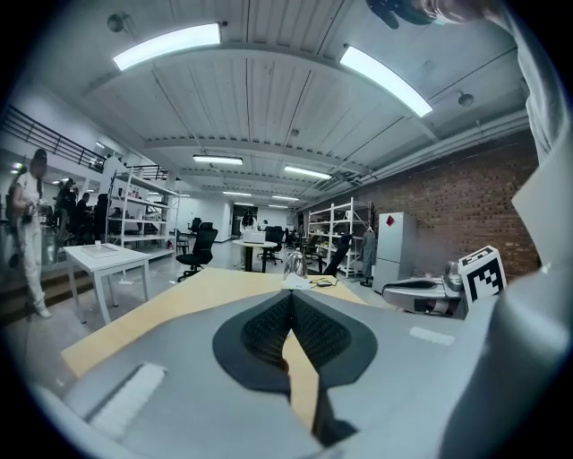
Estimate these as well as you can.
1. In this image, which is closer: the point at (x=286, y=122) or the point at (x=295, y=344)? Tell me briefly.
The point at (x=295, y=344).
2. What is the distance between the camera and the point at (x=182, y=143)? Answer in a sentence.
Its depth is about 2.16 m.
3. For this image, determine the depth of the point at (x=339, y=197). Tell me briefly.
Estimated at 4.66 m.
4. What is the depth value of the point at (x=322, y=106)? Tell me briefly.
Roughly 1.52 m.
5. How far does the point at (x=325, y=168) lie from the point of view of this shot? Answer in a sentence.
Its depth is about 3.46 m.
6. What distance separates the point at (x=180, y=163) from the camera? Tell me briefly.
About 3.35 m from the camera.
